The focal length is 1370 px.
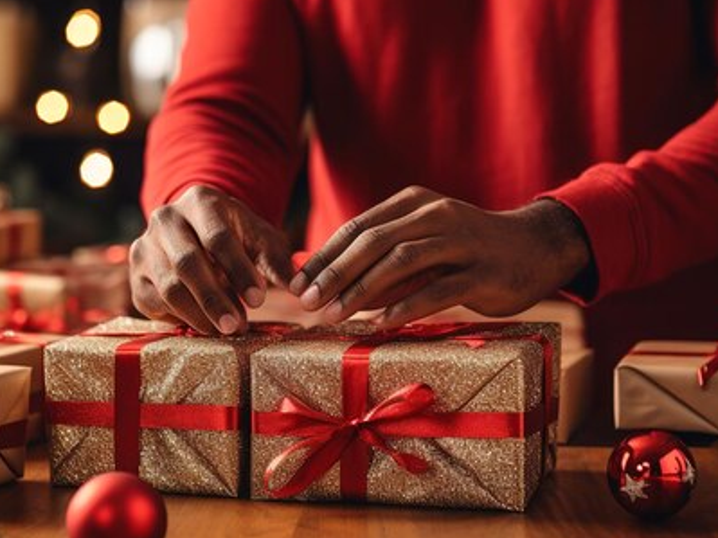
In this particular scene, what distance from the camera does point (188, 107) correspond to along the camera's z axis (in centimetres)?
150

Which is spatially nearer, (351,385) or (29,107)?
(351,385)

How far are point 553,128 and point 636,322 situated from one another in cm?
23

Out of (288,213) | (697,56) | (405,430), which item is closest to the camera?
(405,430)

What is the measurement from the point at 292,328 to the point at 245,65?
18.9 inches

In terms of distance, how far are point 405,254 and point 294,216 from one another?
173cm

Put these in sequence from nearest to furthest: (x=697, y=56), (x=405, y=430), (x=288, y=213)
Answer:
(x=405, y=430) → (x=697, y=56) → (x=288, y=213)

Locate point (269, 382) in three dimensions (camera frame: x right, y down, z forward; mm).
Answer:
(-65, 82, 997)

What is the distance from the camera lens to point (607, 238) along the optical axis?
117 centimetres

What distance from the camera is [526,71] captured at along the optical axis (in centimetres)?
150

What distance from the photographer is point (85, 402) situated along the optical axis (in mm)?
1039

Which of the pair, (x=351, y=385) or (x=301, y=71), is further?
(x=301, y=71)

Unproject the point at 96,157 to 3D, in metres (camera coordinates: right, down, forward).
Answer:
(-0.60, -0.26, 3.13)

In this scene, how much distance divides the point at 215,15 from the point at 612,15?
17.4 inches

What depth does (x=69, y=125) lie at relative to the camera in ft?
10.2

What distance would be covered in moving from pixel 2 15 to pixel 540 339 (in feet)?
7.58

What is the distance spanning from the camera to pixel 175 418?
102 centimetres

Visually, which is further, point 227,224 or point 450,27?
point 450,27

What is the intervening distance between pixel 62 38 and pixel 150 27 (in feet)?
1.63

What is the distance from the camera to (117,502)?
0.81 m

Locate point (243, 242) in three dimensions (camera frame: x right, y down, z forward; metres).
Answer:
(-0.10, -0.02, 1.14)

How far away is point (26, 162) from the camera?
132 inches

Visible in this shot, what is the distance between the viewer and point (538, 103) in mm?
1511
